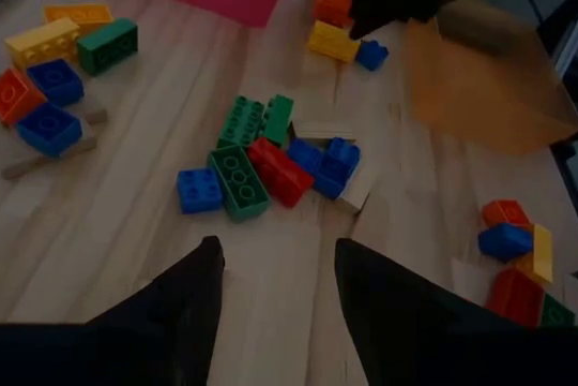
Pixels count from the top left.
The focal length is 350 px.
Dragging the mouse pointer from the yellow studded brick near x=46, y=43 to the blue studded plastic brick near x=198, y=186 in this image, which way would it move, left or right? right
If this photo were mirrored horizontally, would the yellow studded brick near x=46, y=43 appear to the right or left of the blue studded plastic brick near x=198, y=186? right
